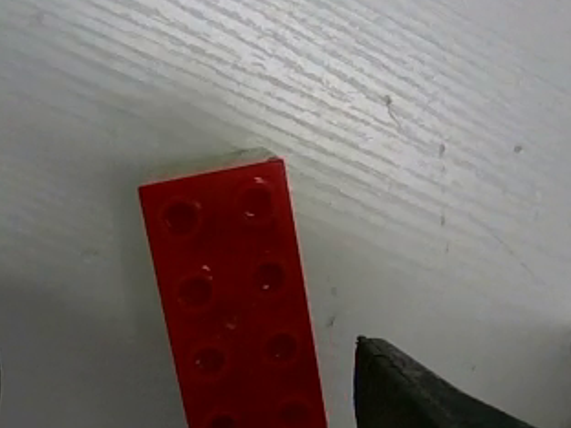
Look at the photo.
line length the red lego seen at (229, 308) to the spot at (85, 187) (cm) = 5.7
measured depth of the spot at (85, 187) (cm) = 18.5
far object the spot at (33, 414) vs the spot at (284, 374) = spot at (33, 414)
